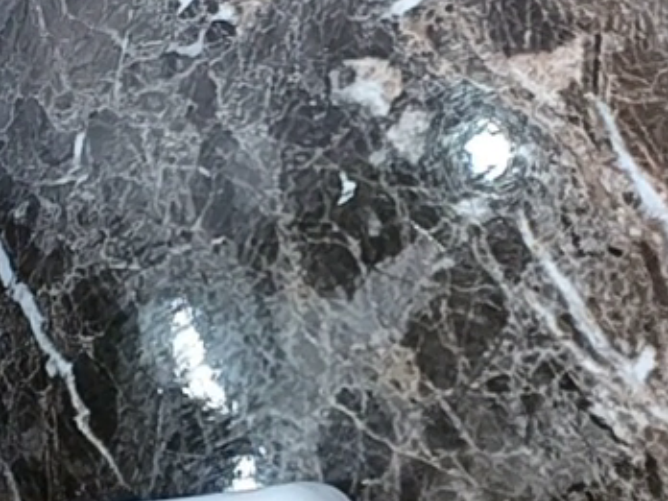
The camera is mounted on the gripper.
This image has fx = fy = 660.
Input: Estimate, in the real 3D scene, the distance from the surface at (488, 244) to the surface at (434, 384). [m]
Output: Approximately 0.026 metres
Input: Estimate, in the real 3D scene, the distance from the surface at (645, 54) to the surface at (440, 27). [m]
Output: Approximately 0.041 metres
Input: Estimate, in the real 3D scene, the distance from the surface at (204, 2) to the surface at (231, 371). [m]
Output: Approximately 0.093 metres
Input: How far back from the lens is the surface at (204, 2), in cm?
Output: Approximately 15.8 centimetres
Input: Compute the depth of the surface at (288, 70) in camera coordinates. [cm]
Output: Approximately 14.0 centimetres
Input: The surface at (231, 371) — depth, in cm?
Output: Approximately 12.7 centimetres
